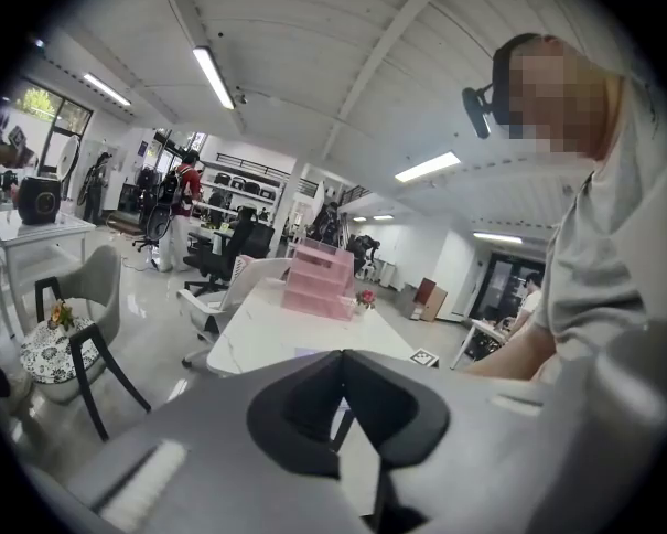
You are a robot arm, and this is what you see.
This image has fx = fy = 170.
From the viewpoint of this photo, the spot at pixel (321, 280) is 66 centimeters away.
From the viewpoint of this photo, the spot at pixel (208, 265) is 146 centimeters away.
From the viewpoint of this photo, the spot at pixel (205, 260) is 147 centimeters away.
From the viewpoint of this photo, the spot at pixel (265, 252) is 244 centimeters away.
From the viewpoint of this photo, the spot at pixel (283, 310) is 63 centimeters away.
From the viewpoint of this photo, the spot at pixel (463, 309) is 457 centimeters away.
